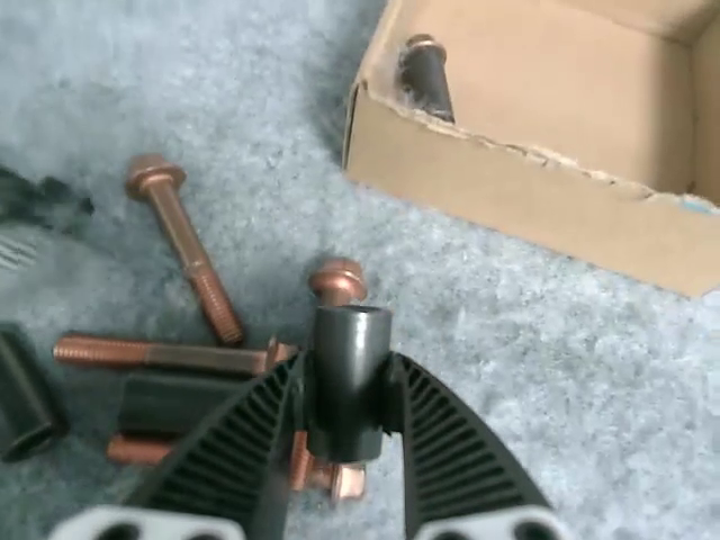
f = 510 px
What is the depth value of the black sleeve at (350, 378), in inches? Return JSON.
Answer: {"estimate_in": 4.6}
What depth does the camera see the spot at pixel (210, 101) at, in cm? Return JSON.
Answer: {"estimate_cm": 21.6}
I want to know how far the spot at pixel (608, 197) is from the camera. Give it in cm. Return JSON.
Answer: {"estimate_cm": 17.2}
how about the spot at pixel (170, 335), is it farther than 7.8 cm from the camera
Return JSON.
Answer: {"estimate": true}
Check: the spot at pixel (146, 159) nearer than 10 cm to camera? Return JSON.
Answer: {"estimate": false}
